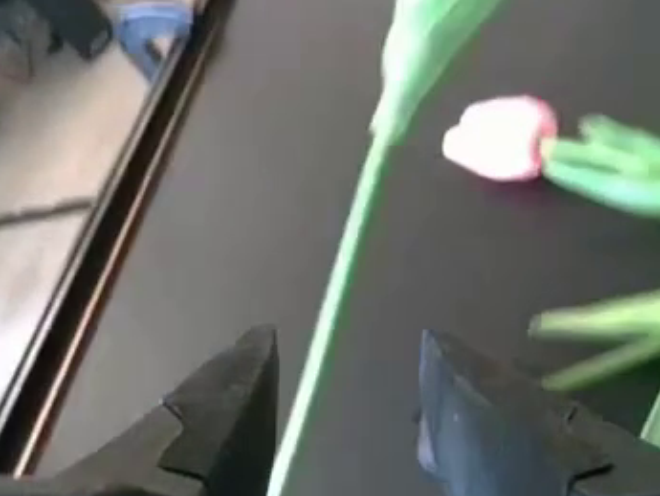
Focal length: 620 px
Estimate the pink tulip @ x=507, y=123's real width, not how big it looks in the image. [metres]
That'd be about 0.046 metres.
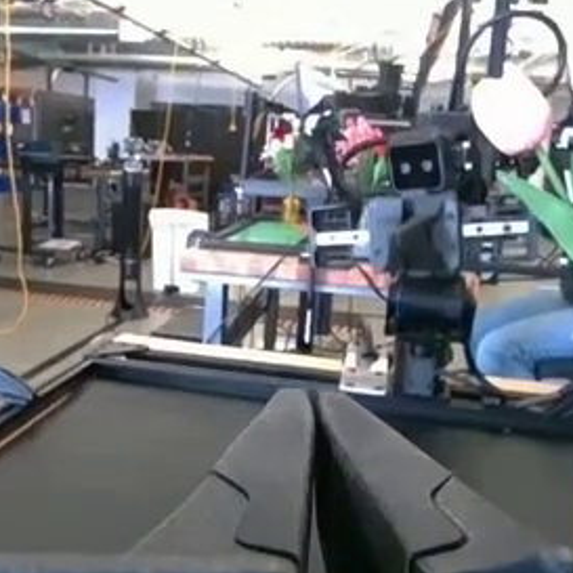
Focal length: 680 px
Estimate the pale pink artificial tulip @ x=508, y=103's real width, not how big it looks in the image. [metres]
That'd be about 0.047 metres.
